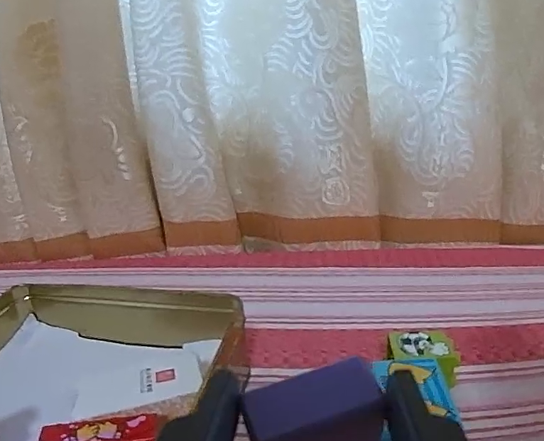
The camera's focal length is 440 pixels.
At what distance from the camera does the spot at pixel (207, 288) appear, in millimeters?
413
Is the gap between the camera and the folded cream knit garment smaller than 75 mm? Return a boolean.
Not in frame.
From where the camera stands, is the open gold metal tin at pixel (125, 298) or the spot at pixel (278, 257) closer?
open gold metal tin at pixel (125, 298)
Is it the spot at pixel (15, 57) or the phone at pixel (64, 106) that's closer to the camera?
Not in frame.
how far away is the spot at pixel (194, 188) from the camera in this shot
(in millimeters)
469
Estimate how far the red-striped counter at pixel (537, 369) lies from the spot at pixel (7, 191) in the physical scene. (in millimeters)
586
